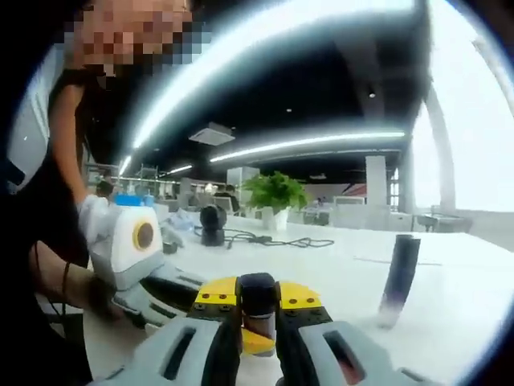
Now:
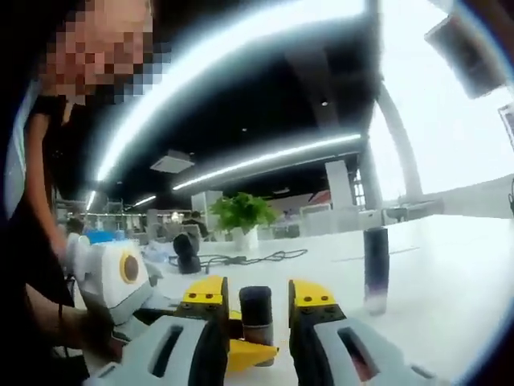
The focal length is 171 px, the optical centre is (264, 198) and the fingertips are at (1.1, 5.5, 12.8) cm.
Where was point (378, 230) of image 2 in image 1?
[410, 239]
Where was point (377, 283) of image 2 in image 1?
[396, 295]
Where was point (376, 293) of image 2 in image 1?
[393, 304]
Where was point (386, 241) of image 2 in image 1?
[416, 254]
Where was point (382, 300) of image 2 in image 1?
[395, 314]
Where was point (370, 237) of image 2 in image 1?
[401, 245]
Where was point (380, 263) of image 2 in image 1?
[403, 276]
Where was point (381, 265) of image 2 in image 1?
[404, 280]
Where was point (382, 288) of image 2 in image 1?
[400, 301]
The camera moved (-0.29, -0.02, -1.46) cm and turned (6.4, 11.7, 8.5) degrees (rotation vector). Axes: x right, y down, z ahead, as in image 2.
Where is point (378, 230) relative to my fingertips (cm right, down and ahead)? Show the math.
Same point in image 1: (410, 239)
Lens distortion: too large to triangulate
Estimated depth ≈ 17.5 cm
Right of the camera ≈ 14.1 cm
Down from the camera ≈ 3.9 cm
From the fingertips = (right, down, depth) - fingertips = (14.1, 3.9, 17.5) - (1.1, 5.5, 12.8) = (13.0, -1.6, 4.7) cm
Would the fingertips close on that exact spot? no
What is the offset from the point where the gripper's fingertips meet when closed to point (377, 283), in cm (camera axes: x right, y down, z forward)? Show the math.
Same point in image 1: (396, 295)
Lens distortion: too large to triangulate
Estimated depth ≈ 16.2 cm
Right of the camera ≈ 14.4 cm
Down from the camera ≈ 10.8 cm
From the fingertips = (right, down, depth) - fingertips = (14.4, 10.8, 16.2) - (1.1, 5.5, 12.8) = (13.3, 5.3, 3.4) cm
Would the fingertips close on that exact spot? no
